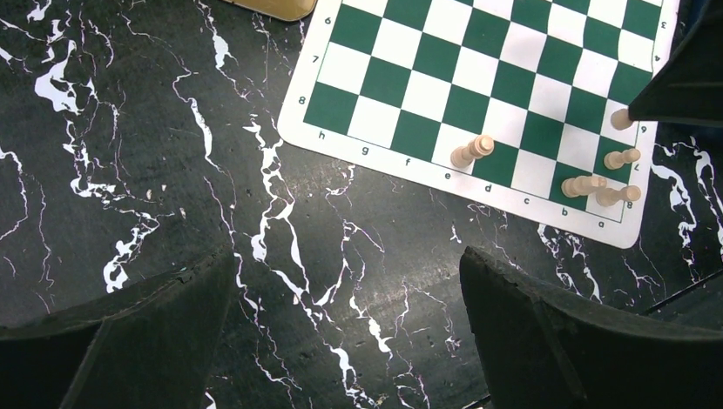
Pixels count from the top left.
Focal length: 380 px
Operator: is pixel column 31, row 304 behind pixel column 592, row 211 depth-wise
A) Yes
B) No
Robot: B
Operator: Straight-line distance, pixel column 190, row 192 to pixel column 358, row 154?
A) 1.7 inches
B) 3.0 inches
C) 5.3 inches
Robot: C
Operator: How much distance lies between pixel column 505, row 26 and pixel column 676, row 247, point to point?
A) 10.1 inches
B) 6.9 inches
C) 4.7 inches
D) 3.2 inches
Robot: A
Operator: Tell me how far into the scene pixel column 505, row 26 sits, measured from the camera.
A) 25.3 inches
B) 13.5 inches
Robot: B
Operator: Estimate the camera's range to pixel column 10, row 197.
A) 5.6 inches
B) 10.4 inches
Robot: B
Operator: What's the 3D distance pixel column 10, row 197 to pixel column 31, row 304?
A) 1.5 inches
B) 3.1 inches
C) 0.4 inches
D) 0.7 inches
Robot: B
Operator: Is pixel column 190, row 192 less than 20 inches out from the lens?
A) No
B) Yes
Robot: B
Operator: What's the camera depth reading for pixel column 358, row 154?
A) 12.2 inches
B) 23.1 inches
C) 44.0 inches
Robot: A
